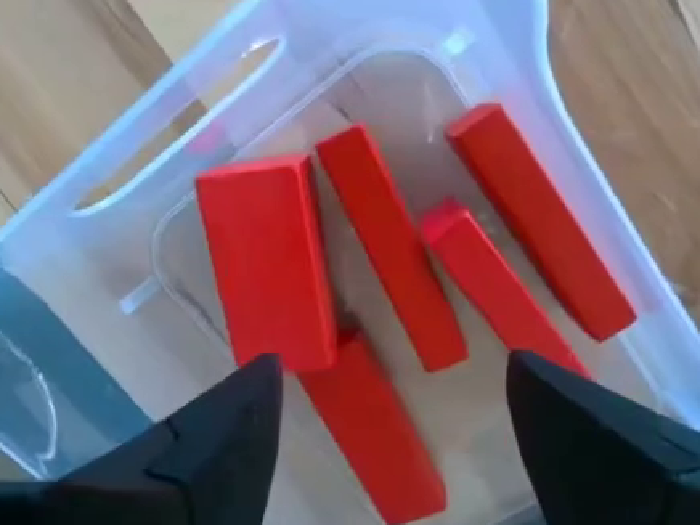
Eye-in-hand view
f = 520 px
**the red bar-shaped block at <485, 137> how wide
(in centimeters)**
Somewhere near 1.6 cm.

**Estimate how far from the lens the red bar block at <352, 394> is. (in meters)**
0.181 m.

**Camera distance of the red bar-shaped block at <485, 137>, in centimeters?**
The camera is 14.9 cm from the red bar-shaped block at <485, 137>.

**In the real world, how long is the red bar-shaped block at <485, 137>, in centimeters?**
Looks like 8.4 cm.

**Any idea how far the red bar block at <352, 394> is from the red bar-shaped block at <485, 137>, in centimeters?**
Around 9.4 cm.

